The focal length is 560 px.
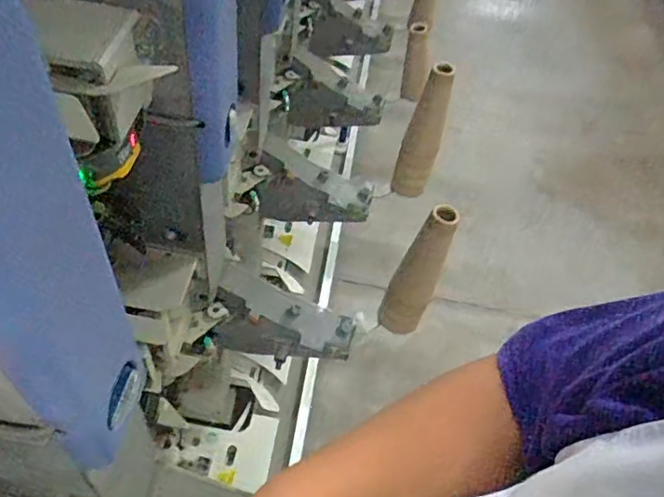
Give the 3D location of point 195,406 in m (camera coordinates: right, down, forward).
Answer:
(-0.295, 0.342, 1.204)

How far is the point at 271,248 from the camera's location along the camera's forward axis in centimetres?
148.3

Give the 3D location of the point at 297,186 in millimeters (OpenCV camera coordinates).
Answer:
(-69, -122, 1099)

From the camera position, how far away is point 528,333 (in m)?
0.393

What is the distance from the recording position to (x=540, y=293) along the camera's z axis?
186.0 centimetres

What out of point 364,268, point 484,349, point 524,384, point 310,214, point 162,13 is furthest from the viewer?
point 364,268

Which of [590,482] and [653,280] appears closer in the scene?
[590,482]

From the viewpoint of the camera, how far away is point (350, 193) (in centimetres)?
112.3

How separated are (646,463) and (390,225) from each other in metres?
1.651

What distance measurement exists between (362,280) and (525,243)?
0.566 meters

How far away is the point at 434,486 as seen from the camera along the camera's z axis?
38.2 centimetres

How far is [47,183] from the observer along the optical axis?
274mm

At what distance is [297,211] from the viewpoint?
3.687 ft

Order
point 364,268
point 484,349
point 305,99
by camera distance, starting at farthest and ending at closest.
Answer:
1. point 364,268
2. point 484,349
3. point 305,99

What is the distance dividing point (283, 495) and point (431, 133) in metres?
0.782

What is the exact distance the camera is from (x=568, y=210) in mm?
1947

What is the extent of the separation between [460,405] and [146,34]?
0.395 m

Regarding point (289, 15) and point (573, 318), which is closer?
point (573, 318)

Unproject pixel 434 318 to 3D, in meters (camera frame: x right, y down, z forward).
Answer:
(0.306, 0.209, 1.693)

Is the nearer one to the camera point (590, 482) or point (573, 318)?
point (590, 482)

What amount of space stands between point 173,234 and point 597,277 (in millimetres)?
1594

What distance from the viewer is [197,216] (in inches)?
27.33

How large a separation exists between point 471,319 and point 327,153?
2.267ft
